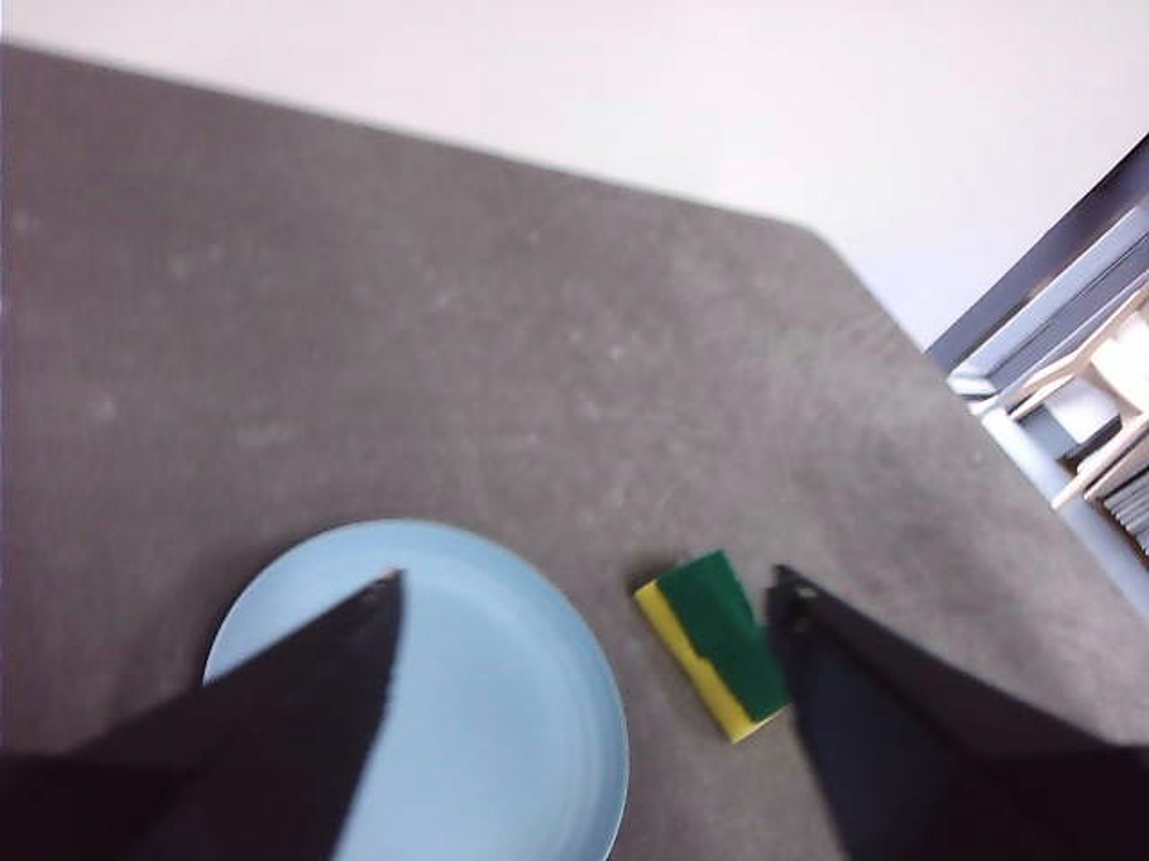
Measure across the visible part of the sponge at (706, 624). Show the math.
True size ≈ 10.2 cm
Opposite edges: (676, 568), (760, 726)
Size in pixels = √((760 − 676)² + (726 − 568)²) = 179 px
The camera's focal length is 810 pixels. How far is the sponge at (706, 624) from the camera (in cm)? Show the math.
Distance = focal length × true size / size in pixels = 810 × 10.2 / 179 = 46.2 cm
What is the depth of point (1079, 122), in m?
1.181
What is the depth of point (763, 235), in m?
1.045
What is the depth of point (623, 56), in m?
0.784
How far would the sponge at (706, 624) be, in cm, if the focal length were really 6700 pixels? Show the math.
Distance = focal length × true size / size in pixels = 6700 × 10.2 / 179 = 381.8 cm
